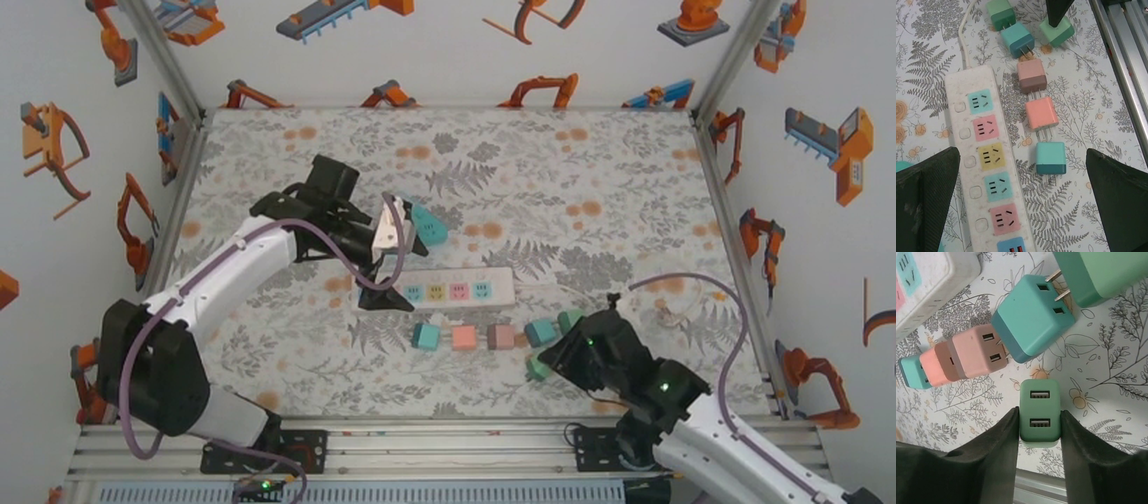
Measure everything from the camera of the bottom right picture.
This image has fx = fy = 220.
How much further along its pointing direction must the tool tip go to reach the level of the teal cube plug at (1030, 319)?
38 millimeters

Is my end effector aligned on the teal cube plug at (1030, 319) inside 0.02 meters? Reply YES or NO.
NO

